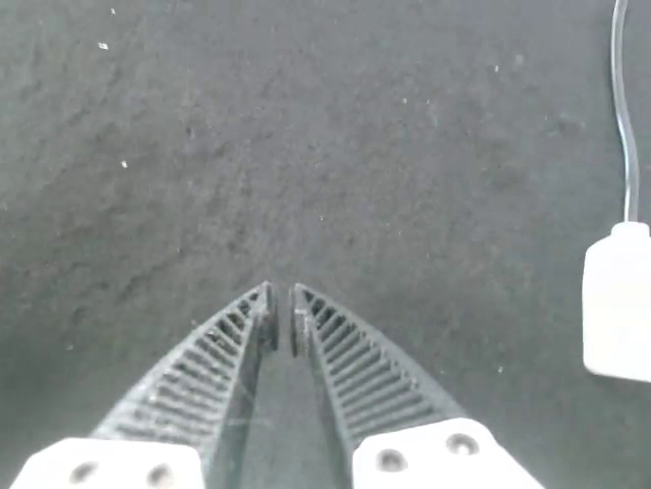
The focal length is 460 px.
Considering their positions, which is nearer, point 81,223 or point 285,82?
point 81,223

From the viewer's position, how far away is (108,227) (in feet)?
0.600

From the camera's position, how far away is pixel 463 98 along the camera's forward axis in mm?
203

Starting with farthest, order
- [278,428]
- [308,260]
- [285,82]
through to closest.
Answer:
[285,82], [308,260], [278,428]

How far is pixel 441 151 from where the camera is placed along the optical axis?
0.637 ft

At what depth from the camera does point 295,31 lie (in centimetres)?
21.5

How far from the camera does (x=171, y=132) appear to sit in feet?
0.646

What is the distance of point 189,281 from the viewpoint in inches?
6.92

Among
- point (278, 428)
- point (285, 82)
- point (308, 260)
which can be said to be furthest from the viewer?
point (285, 82)

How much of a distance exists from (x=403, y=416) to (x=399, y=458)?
0.011 metres

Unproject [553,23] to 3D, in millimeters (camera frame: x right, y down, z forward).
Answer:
(109, -99, 216)

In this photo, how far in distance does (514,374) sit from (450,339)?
2.5 centimetres

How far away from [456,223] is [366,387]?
106mm

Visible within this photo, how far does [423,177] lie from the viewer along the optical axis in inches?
7.49

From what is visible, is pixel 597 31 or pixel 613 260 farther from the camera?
pixel 597 31

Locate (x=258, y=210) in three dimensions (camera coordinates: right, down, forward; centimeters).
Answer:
(-2.4, -1.1, 18.5)

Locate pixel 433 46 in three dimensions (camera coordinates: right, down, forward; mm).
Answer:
(52, -87, 212)

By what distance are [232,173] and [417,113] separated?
0.274 feet

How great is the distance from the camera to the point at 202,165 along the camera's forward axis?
19.2 cm

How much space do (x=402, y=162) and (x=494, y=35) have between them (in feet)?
0.262

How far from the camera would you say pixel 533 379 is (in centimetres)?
16.5

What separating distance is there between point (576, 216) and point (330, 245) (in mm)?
99
